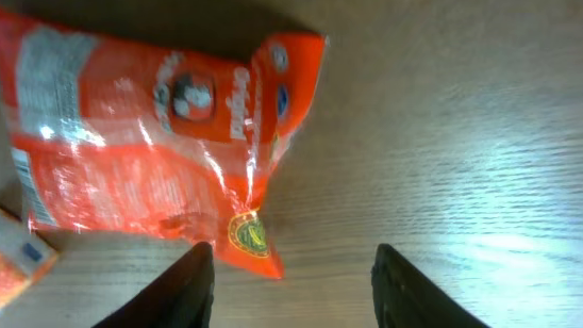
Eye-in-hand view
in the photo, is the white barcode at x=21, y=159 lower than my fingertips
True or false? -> false
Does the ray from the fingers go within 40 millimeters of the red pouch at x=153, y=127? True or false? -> false
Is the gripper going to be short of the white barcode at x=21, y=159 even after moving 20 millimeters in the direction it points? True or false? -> true
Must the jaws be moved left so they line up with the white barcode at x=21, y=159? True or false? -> true
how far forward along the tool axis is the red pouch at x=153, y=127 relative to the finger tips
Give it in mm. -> around 47 millimeters
